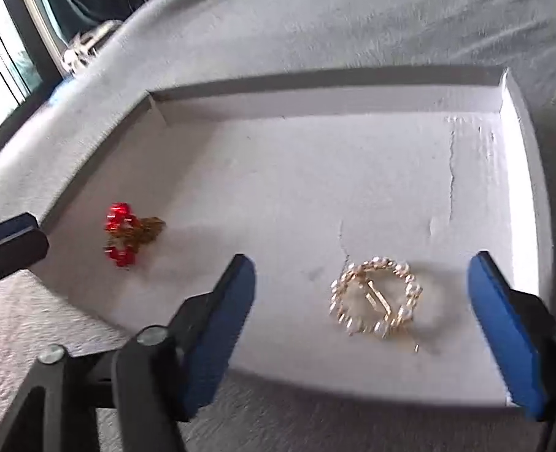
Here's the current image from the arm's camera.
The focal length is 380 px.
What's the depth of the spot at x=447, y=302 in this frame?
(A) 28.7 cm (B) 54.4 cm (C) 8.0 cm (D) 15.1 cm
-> (D)
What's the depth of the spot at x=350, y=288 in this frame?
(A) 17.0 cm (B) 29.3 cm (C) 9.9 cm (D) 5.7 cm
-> (A)
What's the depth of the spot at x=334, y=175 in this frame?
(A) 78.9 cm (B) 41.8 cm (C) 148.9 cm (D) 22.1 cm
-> (D)
